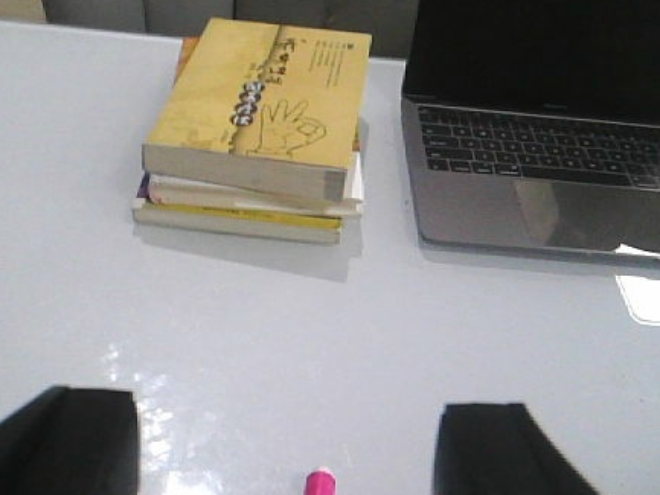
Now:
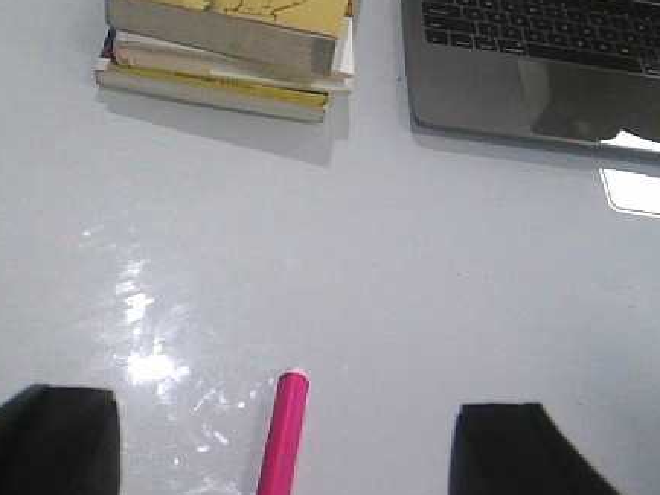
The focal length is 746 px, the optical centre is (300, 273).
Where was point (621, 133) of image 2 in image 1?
[617, 241]
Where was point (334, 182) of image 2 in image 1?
[350, 296]
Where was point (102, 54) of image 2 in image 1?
[138, 194]
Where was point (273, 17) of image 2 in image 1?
[289, 155]
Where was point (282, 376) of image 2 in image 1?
[310, 476]
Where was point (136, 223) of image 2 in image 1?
[170, 340]
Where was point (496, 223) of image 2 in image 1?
[504, 327]
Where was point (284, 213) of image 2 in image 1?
[305, 326]
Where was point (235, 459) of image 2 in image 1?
out of view
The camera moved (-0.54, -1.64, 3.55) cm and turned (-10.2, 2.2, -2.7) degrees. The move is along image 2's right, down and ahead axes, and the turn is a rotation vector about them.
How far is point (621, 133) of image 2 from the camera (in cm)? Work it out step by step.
In image 1: (617, 241)
Lens distortion: small
Without the rotation = (617, 241) rotated by (10.2, -2.2, 2.7) degrees = (594, 122)
Shift in x = 594 - 621 = -27 px
Pixels from centre = 594 - 300 = 294 px
Depth = (focal length * move right - pixels from centre * move ahead) / shift = (746 * (-0.54) - 294 * 3.55) / (-27) = (-402.84 - 1043.7) / (-27) = -1446.54 / (-27) = 53.6 cm
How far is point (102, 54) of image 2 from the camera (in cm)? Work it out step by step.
In image 1: (138, 194)
Lens distortion: small
Without the rotation = (138, 194) rotated by (10.2, -2.2, 2.7) degrees = (108, 46)
Shift in y = 46 - 54 = -8 px, too small to triangulate
Depth by eye: about 49.3 cm
